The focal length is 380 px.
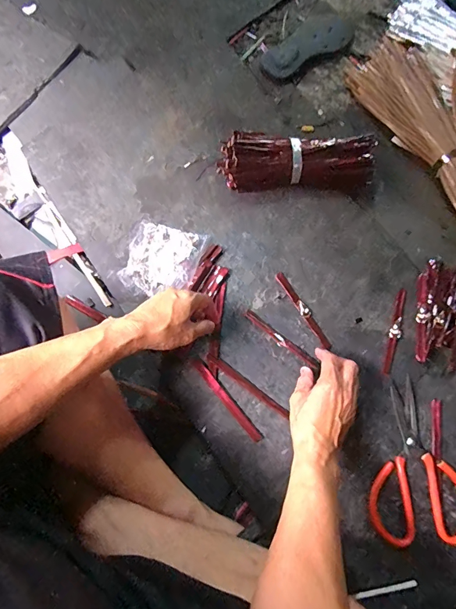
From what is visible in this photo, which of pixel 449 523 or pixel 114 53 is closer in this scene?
pixel 449 523

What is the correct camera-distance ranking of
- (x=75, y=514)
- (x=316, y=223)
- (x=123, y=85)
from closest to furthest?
1. (x=75, y=514)
2. (x=316, y=223)
3. (x=123, y=85)

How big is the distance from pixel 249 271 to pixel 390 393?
0.282 meters

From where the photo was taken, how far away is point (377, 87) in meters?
0.708

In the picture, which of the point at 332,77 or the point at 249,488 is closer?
the point at 249,488

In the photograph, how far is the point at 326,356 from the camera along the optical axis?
523 mm

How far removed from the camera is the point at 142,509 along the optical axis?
1.523 feet

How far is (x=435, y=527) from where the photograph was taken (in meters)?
0.516

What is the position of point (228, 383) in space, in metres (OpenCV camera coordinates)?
(0.000, 0.117, 0.570)

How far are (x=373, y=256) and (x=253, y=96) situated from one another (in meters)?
0.379

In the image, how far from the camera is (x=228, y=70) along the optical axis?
73.7 cm

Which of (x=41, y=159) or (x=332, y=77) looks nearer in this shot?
(x=41, y=159)

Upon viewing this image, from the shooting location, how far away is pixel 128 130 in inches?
27.28

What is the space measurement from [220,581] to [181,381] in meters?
0.251

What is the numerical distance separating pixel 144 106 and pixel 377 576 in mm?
826

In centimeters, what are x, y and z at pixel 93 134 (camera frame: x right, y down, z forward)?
(-24.3, -30.6, 69.2)

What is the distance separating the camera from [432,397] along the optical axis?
567 millimetres

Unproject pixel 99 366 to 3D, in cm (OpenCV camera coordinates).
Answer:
(-13.4, 6.5, 40.0)

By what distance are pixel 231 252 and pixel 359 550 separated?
0.465 metres

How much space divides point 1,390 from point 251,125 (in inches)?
23.59

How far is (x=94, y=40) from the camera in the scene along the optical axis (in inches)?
29.85

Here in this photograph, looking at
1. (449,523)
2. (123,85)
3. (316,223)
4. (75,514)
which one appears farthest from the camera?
(123,85)

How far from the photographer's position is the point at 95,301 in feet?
2.023
